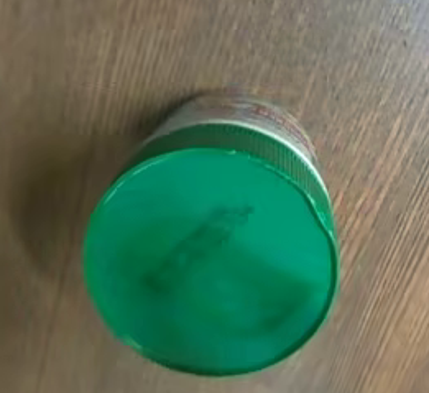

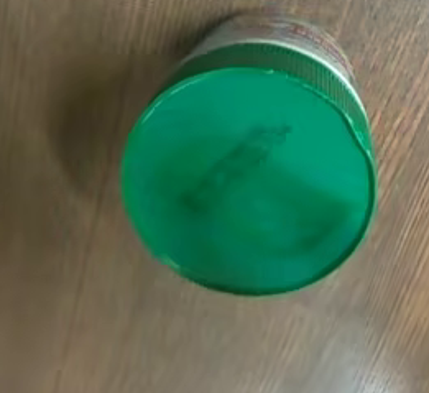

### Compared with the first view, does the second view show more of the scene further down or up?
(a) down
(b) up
(a)

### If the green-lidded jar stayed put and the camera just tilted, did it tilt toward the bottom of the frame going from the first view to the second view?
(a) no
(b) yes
(b)

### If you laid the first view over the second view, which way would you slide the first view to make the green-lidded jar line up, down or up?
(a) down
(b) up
(b)

